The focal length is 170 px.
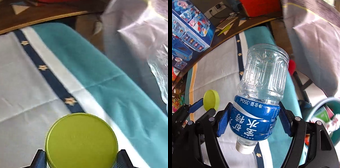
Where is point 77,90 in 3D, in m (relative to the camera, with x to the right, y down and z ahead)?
(-0.011, 0.010, 0.277)

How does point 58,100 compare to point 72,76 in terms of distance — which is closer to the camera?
point 58,100

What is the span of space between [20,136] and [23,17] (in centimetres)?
31.1

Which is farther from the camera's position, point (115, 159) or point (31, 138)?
point (31, 138)

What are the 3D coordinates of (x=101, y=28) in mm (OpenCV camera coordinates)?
(52, -169, 508)

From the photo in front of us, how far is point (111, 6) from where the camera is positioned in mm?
447

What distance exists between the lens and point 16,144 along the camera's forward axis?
19.9 cm

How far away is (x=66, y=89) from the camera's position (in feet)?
0.899

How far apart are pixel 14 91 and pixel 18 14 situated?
25.0 cm

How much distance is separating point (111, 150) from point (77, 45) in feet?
0.943

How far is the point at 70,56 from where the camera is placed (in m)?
0.339

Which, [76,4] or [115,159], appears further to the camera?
[76,4]

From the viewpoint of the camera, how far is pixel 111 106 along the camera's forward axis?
26.6cm

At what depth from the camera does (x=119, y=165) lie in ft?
0.344

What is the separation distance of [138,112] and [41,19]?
0.307 metres

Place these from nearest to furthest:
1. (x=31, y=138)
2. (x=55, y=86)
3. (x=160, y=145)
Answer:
(x=31, y=138) → (x=160, y=145) → (x=55, y=86)

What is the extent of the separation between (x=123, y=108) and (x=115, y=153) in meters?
0.159

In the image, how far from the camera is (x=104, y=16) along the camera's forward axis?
48.0 cm

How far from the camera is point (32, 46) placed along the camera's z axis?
344 millimetres

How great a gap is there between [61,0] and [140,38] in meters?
0.253

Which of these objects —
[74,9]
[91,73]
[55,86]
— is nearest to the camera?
[55,86]

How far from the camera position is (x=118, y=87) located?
29.8cm

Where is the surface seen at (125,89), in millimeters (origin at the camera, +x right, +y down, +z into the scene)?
(73, 8, 299)
